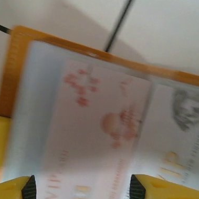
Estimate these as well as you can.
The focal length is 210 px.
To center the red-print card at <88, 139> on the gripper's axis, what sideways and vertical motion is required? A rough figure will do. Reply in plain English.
Move the gripper 4 millimeters right and 5 millimeters up.

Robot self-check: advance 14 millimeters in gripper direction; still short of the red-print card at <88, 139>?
yep

